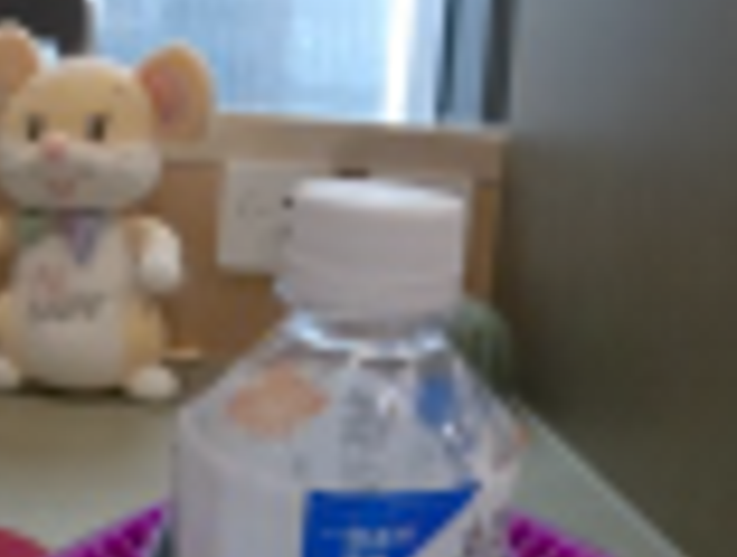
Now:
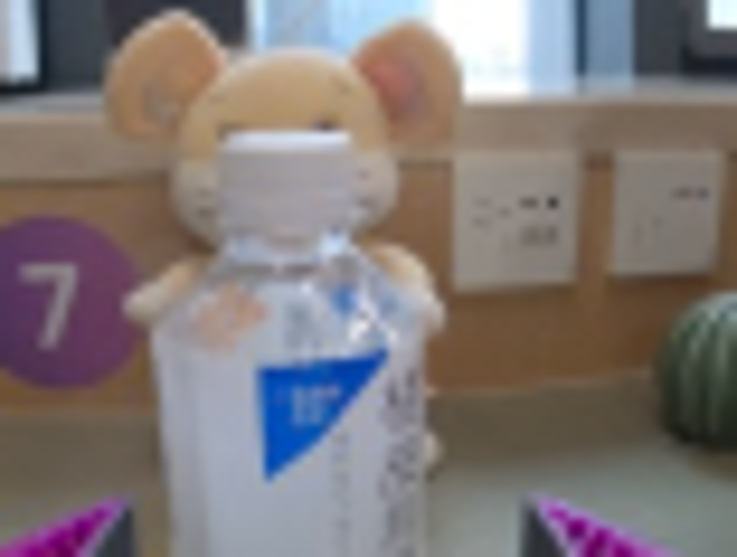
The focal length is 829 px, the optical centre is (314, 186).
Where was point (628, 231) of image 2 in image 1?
hidden
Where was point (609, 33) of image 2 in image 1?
[469, 76]
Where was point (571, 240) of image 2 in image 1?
hidden
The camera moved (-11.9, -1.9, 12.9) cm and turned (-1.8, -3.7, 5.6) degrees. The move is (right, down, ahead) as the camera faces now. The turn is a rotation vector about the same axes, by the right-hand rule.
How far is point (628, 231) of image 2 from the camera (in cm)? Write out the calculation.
Match in image 1: hidden, so can't triangulate
Depth by eye ≈ 55.6 cm
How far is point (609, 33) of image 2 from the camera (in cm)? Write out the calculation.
Match in image 1: (469, 76)
Lens distortion: too large to triangulate
Depth by eye ≈ 113.2 cm
